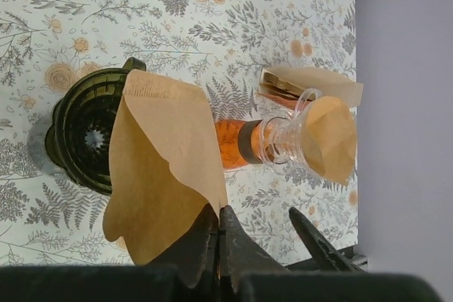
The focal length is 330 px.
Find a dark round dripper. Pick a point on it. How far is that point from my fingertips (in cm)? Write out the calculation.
Where the fingertips would meet: at (217, 205), depth ≈ 14.9 cm
Dark round dripper: at (84, 133), depth ≈ 32.2 cm
Forward = object depth - fingertip depth = 32.2 - 14.9 = 17.3 cm
Right of the fingertips ≈ -13.1 cm
Down from the fingertips ≈ -4.7 cm
Straight-line distance = √(forward² + right² + down²) = √(17.3² + (-13.1)² + (-4.7)²) = 22.2 cm
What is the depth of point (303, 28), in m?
0.744
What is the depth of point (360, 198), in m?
0.904
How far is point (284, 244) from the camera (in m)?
0.701
